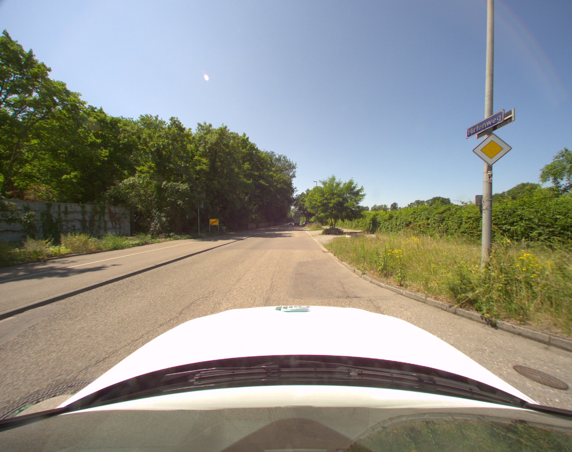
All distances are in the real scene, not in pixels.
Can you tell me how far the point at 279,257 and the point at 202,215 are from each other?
17.2 meters

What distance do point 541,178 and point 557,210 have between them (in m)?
6.01

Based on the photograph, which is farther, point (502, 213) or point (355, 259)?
point (502, 213)

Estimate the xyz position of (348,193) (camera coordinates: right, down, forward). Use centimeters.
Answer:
(646, -345, 2368)

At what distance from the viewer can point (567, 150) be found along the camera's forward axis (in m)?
10.4

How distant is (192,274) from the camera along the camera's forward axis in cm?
621

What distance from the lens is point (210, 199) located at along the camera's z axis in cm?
2556

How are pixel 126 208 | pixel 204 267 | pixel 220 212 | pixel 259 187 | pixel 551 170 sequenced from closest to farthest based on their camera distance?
1. pixel 204 267
2. pixel 551 170
3. pixel 126 208
4. pixel 220 212
5. pixel 259 187

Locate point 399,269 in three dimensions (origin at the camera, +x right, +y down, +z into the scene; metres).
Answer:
(2.80, 1.12, 5.45)

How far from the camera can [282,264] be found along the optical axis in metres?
7.53

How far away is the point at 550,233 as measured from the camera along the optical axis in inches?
285

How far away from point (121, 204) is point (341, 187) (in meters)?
21.1

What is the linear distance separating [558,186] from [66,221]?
1099 inches

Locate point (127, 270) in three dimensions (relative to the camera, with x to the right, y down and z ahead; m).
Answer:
(-4.79, 1.32, 6.31)

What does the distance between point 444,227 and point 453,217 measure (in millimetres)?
819

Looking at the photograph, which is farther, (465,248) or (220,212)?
(220,212)

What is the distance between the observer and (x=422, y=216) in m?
14.7

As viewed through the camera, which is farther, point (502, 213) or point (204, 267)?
point (502, 213)

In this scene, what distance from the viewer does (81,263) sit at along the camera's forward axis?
7075 mm

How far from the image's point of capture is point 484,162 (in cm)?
391

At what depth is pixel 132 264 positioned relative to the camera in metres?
7.03

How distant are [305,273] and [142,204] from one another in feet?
69.0

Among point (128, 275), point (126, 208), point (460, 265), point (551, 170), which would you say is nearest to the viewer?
point (460, 265)
